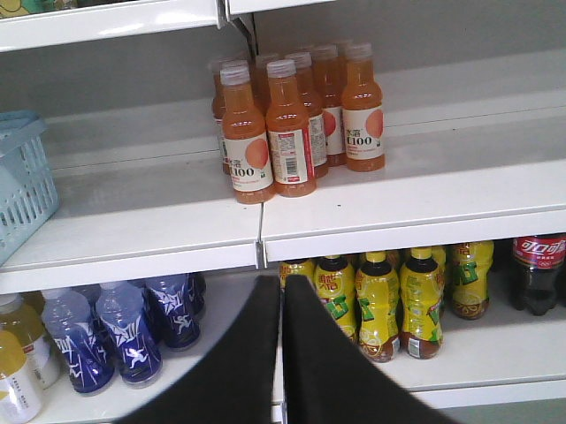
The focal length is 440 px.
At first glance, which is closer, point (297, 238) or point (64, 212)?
point (297, 238)

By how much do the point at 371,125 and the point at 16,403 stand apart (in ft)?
2.335

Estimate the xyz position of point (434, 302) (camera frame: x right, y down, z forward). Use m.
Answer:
(0.236, 0.162, 0.681)

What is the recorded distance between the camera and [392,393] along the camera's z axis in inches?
2.63

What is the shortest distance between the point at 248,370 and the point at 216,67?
709 millimetres

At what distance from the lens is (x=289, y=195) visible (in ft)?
2.200

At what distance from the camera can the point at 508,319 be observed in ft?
2.570

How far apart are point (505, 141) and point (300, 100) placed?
381 millimetres

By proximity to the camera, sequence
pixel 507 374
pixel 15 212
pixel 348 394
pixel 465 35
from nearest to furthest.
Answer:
pixel 348 394, pixel 15 212, pixel 507 374, pixel 465 35

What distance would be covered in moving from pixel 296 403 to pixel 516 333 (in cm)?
80.7

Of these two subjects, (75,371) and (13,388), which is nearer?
(13,388)

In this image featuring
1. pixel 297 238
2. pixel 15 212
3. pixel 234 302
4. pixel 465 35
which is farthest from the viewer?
pixel 234 302

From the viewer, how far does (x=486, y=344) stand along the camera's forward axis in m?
0.739

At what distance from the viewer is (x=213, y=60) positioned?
808 mm

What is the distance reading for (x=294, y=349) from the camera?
3.36 inches

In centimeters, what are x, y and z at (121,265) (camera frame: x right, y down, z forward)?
(-21.0, 8.9, 57.9)

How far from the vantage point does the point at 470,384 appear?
680mm

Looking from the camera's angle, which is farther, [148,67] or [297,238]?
[148,67]

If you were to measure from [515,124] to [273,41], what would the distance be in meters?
0.474

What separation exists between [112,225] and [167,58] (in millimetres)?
333

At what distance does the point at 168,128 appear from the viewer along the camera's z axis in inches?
33.92

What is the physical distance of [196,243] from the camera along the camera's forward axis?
0.584 meters

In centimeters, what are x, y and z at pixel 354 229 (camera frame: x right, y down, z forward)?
(9.3, 4.0, 56.4)
